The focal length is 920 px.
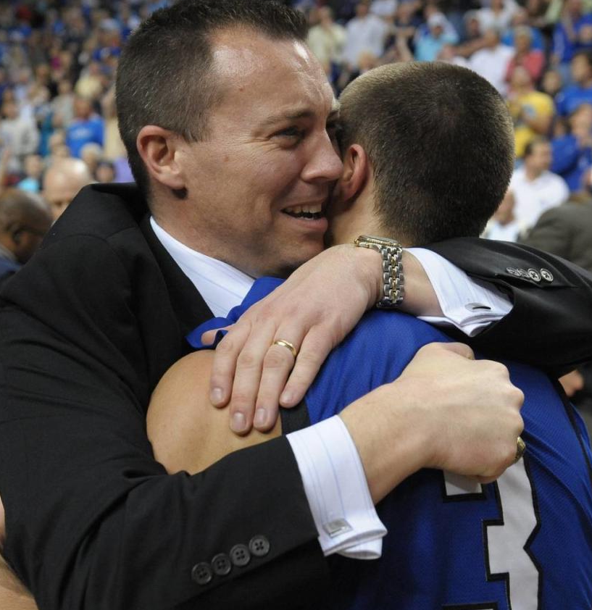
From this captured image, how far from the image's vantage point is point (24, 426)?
119 centimetres

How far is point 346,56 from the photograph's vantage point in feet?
40.4

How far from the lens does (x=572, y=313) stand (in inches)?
57.8

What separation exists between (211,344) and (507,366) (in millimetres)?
452

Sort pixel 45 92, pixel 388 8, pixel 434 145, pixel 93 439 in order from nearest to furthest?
pixel 93 439
pixel 434 145
pixel 388 8
pixel 45 92

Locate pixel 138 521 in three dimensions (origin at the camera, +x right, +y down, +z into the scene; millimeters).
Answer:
(-176, 243, 1034)

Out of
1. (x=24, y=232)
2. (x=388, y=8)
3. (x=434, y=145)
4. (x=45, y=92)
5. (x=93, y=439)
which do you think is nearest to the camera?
(x=93, y=439)

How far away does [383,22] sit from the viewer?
1226 cm

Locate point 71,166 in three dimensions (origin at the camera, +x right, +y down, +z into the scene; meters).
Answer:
(-1.15, -0.71, 4.71)

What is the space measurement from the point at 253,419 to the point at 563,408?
549 mm

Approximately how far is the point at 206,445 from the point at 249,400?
0.29ft

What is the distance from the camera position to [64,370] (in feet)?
4.01

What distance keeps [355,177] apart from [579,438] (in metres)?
0.55

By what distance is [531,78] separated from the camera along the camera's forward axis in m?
9.61

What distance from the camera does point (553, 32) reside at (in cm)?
1048

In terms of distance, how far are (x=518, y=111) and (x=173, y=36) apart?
782 centimetres

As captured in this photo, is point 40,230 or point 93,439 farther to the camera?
point 40,230

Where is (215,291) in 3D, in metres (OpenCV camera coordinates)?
(-0.14, -0.02, 1.62)

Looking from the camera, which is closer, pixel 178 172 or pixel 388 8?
pixel 178 172

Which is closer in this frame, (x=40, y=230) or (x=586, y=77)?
(x=40, y=230)

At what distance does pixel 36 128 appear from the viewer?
14.1 m

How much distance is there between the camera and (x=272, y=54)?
1.61 m

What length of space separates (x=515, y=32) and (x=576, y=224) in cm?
729
